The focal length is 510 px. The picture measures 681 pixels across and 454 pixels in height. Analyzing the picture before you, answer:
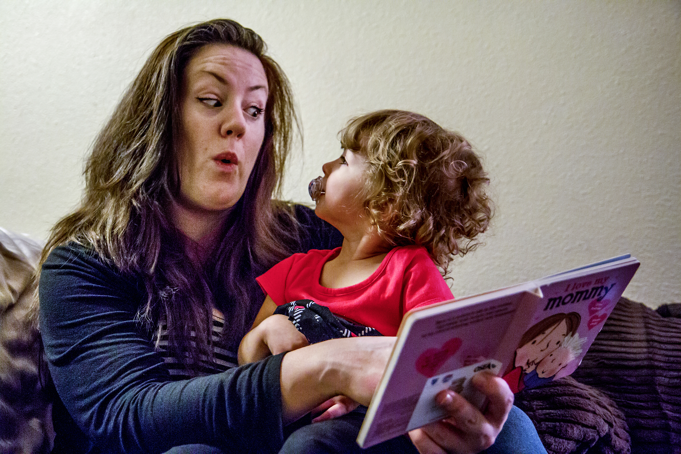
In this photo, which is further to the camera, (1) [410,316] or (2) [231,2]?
(2) [231,2]

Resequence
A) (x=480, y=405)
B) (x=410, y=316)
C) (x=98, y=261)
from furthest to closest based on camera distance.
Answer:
(x=98, y=261)
(x=480, y=405)
(x=410, y=316)

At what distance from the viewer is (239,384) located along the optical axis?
748 millimetres

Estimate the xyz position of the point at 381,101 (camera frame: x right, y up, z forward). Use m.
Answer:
(0.10, 0.32, 1.29)

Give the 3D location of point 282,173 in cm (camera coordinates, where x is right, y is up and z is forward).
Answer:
(-13, 12, 117)

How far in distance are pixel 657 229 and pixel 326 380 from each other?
3.47ft

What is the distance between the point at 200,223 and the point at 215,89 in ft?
0.88

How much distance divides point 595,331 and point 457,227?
0.29 metres

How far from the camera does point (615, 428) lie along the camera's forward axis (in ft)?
3.28

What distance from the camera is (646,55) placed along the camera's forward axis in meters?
1.33

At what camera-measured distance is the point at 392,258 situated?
2.99 ft

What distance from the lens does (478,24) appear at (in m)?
1.31

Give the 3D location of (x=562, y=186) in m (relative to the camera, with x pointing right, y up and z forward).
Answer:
(0.58, 0.11, 1.33)

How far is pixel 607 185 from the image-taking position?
52.6 inches

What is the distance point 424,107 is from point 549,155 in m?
0.36

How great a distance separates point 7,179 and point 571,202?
1366mm

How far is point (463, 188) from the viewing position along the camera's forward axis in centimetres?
98

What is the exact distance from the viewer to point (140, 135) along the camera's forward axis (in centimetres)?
100

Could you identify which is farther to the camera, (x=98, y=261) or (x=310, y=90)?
(x=310, y=90)

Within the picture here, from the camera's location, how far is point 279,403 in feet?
2.41

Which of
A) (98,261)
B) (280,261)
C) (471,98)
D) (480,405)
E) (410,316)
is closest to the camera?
(410,316)

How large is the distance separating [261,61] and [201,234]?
0.39m

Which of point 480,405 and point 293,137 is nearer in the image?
point 480,405
